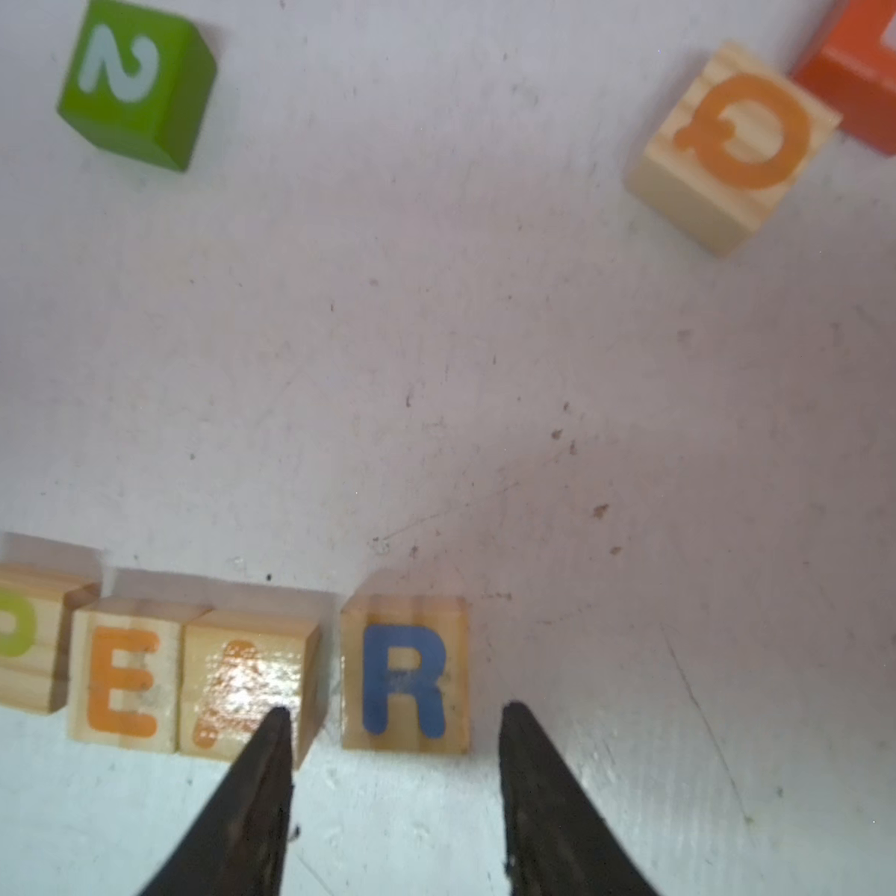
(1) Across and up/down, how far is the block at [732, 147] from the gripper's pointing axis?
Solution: It's 7.3 centimeters right and 9.4 centimeters up.
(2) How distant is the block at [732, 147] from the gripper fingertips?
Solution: Around 13.6 centimeters, I'd say.
